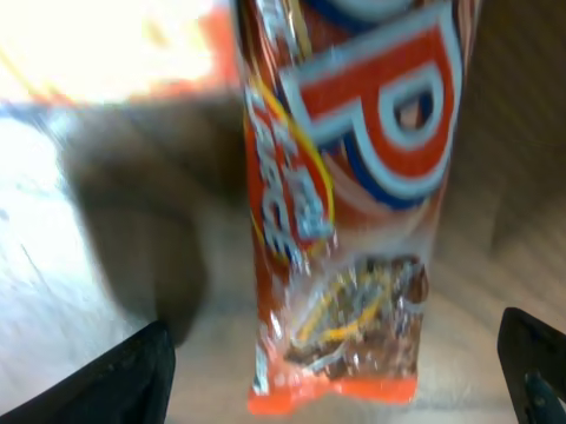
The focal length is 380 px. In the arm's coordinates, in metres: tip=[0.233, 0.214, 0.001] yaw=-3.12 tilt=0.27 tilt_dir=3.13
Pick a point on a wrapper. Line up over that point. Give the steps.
Wrapper: pixel (48, 52)
Where the gripper would land: (325, 350)
Gap right in the picture ≈ -0.046 m
Gap up in the picture ≈ 0.069 m
Picture right, in the arm's axes = (cos(yaw), sin(yaw)) = (cos(-3.12), sin(-3.12)) = (-1.000, -0.022)
Picture up, in the arm's axes = (-sin(yaw), cos(yaw)) = (0.022, -1.000)
Move = gap right · picture right + gap up · picture up = -0.046 · (-1.000, -0.022) + 0.069 · (0.022, -1.000) = (0.048, -0.068) m
New position = tip + move = (0.233, 0.214) + (0.048, -0.068) = (0.281, 0.146) m
Length of the move = √(0.048² + (-0.068)²) = 0.083 m
Lined up before moving (within 0.02 m)? 0.083 ≥ 0.02, so no
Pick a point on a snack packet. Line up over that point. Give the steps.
Snack packet: pixel (355, 60)
Where the gripper would land: (325, 350)
Gap right in the picture ≈ 0.002 m
Gap up in the picture ≈ 0.068 m
Picture right, in the arm's axes = (cos(yaw), sin(yaw)) = (cos(-3.12), sin(-3.12)) = (-1.000, -0.022)
Picture up, in the arm's axes = (-sin(yaw), cos(yaw)) = (0.022, -1.000)
Move = gap right · picture right + gap up · picture up = 0.002 · (-1.000, -0.022) + 0.068 · (0.022, -1.000) = (-0.001, -0.068) m
New position = tip + move = (0.233, 0.214) + (-0.001, -0.068) = (0.232, 0.146) m
Length of the move = √((-0.001)² + (-0.068)²) = 0.068 m
Lined up before moving (within 0.02 m)? 0.068 ≥ 0.02, so no
